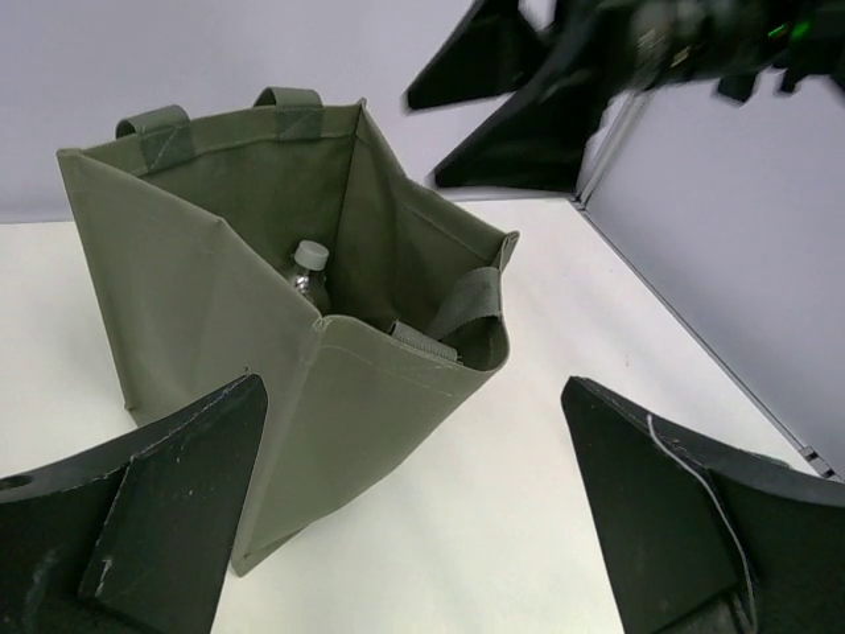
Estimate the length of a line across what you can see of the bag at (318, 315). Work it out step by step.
Actual size ≈ 29.4 cm
Edges: (179, 107), (410, 452)
Size in the image = √((410 - 179)² + (452 - 107)²) = 415 px
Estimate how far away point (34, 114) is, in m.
0.586
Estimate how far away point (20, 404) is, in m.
0.498
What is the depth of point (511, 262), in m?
0.871
